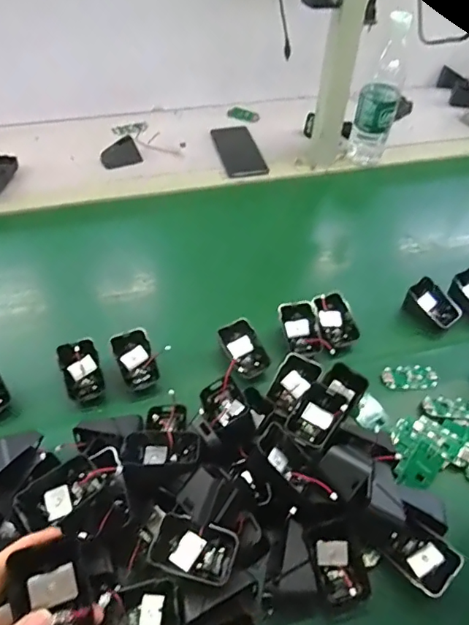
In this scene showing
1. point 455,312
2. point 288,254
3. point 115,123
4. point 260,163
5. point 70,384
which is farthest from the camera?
point 115,123

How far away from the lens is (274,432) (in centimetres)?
45.7

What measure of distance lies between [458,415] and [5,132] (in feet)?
3.000

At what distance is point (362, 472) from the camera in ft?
1.377

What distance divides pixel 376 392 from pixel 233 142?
579 millimetres

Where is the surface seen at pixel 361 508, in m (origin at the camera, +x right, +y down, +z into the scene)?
(0.113, 0.173, 0.417)

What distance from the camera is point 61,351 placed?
55.1cm

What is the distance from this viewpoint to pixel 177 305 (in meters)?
0.774

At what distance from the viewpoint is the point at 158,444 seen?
45.0 centimetres

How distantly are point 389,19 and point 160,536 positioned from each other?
0.766 m

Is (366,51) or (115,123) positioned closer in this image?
(366,51)

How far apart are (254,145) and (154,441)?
63.2cm

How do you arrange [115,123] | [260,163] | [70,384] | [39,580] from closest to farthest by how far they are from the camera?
[39,580] < [70,384] < [260,163] < [115,123]

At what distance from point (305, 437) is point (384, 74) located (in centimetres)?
62.8

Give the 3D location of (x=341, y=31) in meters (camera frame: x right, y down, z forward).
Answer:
(0.155, -0.407, 0.723)

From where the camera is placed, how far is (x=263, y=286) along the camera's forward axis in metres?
0.755

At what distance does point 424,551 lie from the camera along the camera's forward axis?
0.430 m

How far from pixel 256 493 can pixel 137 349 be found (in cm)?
21.9

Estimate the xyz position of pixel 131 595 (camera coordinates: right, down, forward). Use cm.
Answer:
(-8.8, 24.3, 40.1)

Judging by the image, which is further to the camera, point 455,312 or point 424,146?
point 424,146

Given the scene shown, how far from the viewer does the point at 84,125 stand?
0.965 meters

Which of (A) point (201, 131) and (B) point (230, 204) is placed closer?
(B) point (230, 204)

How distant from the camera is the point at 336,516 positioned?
1.373 feet
